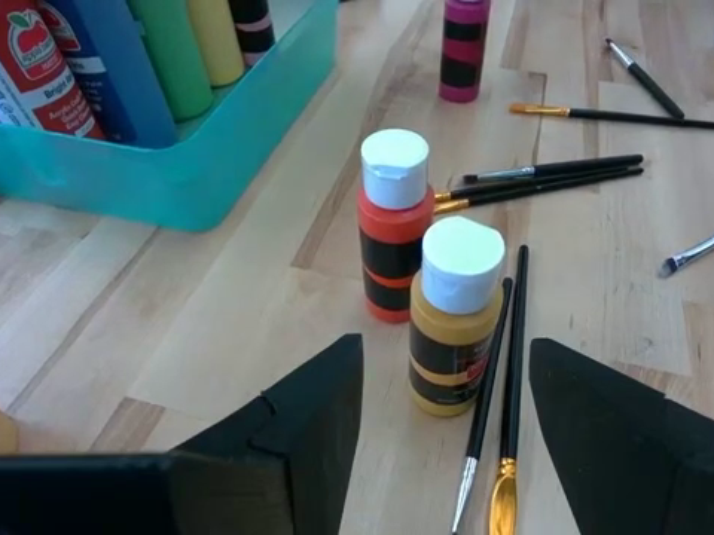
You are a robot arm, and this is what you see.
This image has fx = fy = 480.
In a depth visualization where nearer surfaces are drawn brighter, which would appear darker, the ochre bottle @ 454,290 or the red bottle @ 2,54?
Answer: The red bottle.
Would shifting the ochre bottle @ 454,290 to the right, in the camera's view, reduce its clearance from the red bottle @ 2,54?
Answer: No.
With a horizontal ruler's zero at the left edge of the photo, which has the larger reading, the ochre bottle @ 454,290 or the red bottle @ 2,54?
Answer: The ochre bottle.
